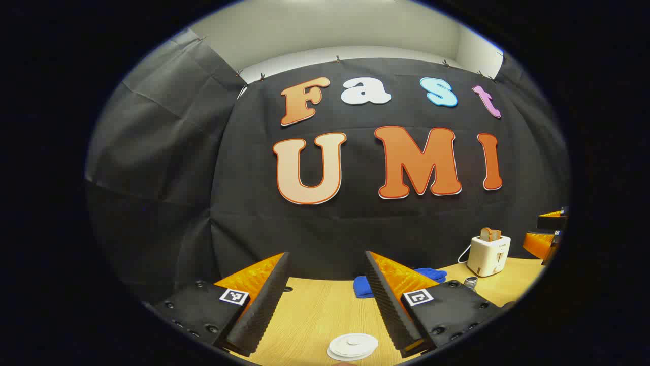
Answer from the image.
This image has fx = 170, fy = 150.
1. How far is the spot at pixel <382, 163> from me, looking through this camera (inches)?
It's 22.7 in away.
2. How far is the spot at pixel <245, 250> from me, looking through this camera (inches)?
It's 25.4 in away.
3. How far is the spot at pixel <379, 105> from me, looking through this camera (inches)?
It's 24.4 in away.
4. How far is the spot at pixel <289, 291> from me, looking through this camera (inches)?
It's 19.6 in away.
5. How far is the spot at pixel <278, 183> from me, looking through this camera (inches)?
It's 26.4 in away.
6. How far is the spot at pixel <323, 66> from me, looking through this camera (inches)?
It's 28.0 in away.
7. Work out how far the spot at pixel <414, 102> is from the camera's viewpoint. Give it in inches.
22.9 in or so.
